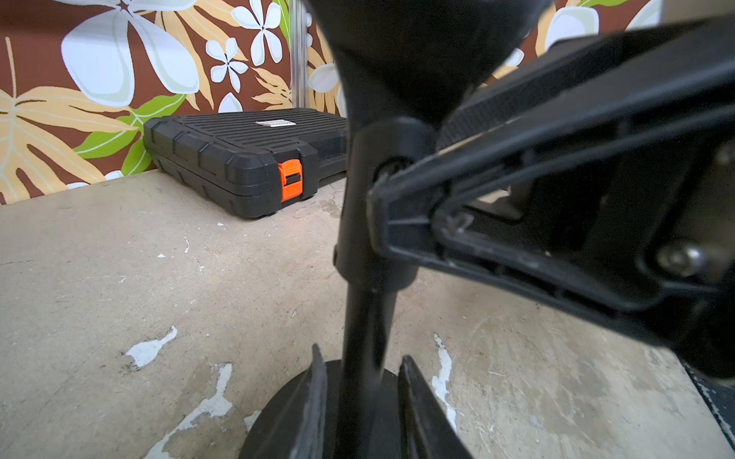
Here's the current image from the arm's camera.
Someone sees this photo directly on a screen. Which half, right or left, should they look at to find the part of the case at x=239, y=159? left
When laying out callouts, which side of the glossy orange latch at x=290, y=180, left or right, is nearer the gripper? right
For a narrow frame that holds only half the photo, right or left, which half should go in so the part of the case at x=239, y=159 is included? left
